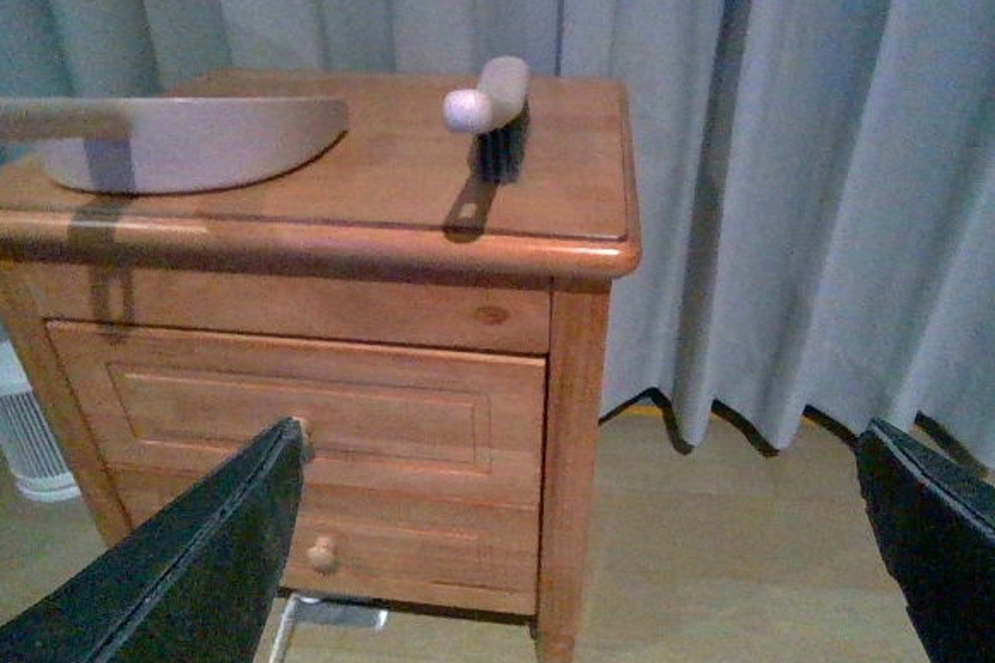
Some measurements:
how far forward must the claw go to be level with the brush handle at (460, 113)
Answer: Roughly 12.2 inches
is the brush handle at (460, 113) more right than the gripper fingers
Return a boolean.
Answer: False
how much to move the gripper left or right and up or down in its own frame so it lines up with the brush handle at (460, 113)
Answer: Left 1.7 inches; down 1.4 inches
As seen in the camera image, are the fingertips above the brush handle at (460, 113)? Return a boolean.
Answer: False
